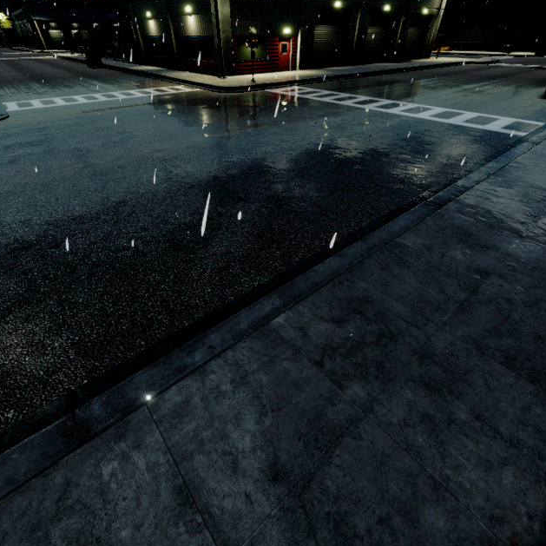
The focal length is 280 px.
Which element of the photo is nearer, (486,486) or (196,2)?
(486,486)

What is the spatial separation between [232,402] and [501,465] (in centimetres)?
209

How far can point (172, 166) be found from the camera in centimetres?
752

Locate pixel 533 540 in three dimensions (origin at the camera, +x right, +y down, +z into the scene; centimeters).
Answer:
(163, 168, 176)

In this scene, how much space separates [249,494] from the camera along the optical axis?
193cm

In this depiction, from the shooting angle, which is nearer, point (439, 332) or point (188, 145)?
point (439, 332)

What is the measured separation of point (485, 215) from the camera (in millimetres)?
4899

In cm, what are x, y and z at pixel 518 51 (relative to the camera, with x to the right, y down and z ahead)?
(4924, -4439, 5585)

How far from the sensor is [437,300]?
3.33 meters

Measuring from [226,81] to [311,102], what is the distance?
858cm

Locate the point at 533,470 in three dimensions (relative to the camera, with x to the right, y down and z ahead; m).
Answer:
(1.89, 1.44, 2.03)

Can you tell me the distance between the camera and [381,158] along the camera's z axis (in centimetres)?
798

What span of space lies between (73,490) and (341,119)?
43.8 feet

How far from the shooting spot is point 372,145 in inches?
351

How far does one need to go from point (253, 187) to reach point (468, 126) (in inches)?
386

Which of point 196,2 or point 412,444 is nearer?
point 412,444

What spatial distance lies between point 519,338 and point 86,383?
445 cm

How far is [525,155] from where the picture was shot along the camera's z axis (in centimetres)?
732

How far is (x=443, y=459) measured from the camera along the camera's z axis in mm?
2085

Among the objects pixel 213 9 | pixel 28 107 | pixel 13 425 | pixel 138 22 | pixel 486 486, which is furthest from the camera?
pixel 138 22

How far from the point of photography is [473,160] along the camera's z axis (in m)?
7.85

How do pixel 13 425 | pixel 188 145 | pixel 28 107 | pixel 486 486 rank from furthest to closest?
pixel 28 107
pixel 188 145
pixel 13 425
pixel 486 486

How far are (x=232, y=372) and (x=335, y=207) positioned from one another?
4167 millimetres
